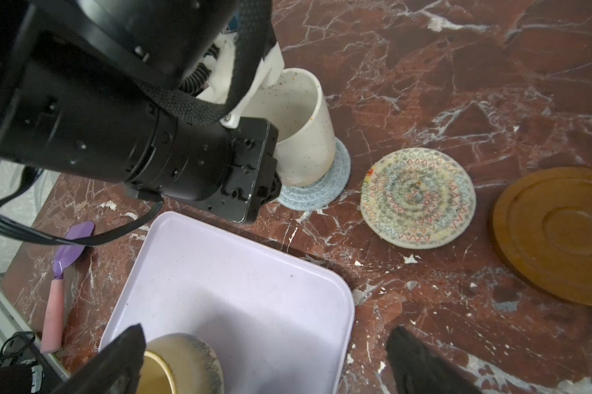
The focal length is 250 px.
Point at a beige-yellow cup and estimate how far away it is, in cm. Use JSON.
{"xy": [180, 385], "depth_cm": 21.0}
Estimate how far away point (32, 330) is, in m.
0.43
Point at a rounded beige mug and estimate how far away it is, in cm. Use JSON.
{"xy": [299, 158], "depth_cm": 23.3}
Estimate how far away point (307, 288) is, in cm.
27.6
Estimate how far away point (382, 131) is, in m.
0.31
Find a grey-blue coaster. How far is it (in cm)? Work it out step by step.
Position in the image: (311, 197)
Endpoints: (291, 208), (349, 156)
Size in pixels = sqrt((349 - 291)^2 + (208 - 156)^2) = 78 px
Actual size ≈ 9.4 cm
Distance from the camera = focal length * actual size / size in pixels = 250 * 9.4 / 78 = 30.1 cm
